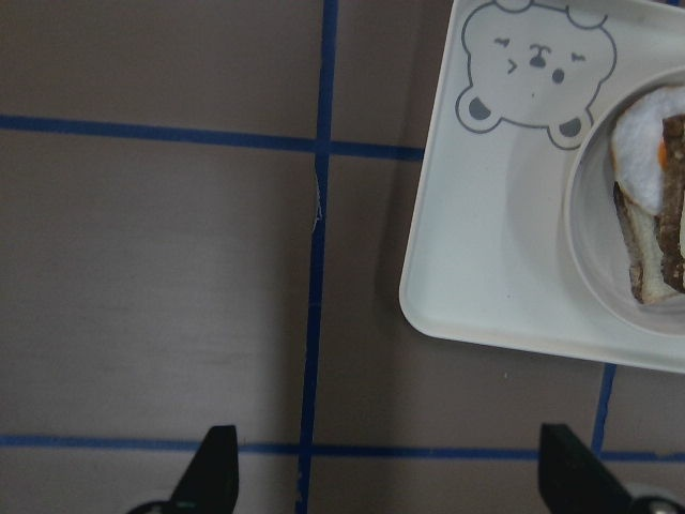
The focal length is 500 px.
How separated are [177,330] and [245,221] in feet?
0.317

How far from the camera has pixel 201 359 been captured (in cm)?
37.5

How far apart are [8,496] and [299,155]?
0.345 metres

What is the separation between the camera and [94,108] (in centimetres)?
34.0

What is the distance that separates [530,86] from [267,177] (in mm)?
201

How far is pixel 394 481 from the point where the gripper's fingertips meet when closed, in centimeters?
27.5

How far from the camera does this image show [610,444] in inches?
16.30

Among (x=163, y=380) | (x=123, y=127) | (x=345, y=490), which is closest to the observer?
(x=123, y=127)

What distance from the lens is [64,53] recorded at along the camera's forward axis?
1.090 ft

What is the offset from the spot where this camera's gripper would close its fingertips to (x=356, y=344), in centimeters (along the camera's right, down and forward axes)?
(-0.3, 0.8, 22.2)

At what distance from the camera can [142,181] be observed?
35.0cm

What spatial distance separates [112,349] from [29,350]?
6.0 cm

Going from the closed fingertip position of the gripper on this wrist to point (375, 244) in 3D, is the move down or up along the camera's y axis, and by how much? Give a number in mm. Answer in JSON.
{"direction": "up", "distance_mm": 68}

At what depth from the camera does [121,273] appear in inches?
14.15

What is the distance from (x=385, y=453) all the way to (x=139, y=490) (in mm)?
196

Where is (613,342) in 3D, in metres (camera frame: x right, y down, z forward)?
(0.215, 0.067, 0.397)

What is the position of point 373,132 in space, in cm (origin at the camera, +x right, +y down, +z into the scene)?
(2.0, -9.1, 35.7)

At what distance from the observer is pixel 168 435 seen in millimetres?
383

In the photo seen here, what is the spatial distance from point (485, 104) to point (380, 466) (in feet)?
0.956

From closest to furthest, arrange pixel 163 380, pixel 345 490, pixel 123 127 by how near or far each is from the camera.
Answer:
pixel 123 127 → pixel 163 380 → pixel 345 490

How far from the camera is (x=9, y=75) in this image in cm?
33.2

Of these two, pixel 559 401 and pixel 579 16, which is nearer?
pixel 579 16

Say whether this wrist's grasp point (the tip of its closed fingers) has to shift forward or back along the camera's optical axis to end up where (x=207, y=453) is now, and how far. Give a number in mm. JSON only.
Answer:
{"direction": "back", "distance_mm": 33}

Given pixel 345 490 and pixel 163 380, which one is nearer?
pixel 163 380

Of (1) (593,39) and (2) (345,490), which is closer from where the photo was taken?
(1) (593,39)

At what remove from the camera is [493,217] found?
37.2cm

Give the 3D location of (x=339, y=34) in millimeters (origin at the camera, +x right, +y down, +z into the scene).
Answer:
(-4, -156, 344)
